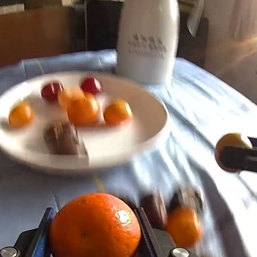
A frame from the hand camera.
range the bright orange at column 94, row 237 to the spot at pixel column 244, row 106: 500 mm
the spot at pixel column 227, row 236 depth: 181 mm
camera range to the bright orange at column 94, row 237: 78 mm
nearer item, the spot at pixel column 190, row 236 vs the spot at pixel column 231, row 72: The spot at pixel column 190, row 236
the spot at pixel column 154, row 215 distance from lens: 165 mm
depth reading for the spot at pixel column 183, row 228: 153 mm
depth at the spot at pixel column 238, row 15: 1191 mm
